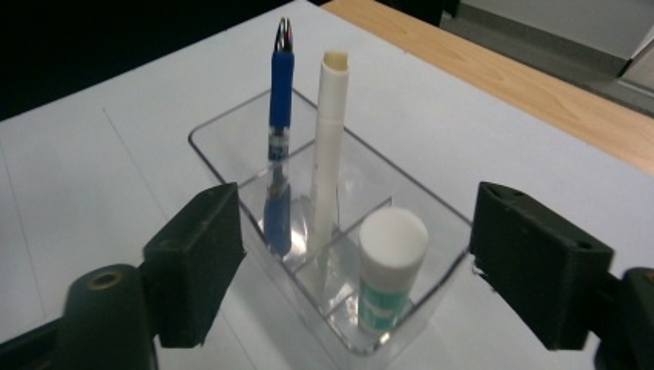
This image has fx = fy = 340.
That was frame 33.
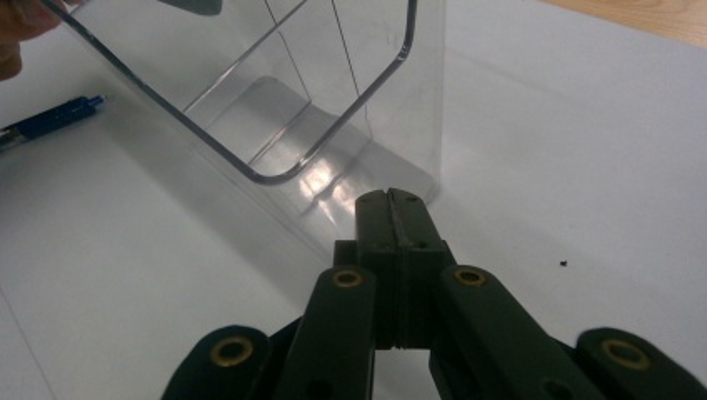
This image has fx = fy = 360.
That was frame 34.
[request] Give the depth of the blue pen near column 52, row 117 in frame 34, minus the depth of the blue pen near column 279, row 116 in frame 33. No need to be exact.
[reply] 4 cm
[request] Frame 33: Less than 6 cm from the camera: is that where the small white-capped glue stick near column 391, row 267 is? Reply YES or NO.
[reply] NO
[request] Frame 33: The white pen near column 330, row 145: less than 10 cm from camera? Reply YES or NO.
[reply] NO
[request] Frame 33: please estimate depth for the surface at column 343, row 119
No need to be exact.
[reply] 15 cm
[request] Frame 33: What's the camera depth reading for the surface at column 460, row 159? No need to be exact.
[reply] 27 cm
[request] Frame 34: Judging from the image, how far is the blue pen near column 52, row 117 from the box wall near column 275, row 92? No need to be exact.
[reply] 14 cm
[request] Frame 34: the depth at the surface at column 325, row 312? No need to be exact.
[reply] 6 cm
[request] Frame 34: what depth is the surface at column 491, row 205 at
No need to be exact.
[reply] 15 cm
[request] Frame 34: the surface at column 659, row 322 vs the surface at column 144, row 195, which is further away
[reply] the surface at column 144, row 195
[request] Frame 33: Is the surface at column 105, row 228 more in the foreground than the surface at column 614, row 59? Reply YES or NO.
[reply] YES
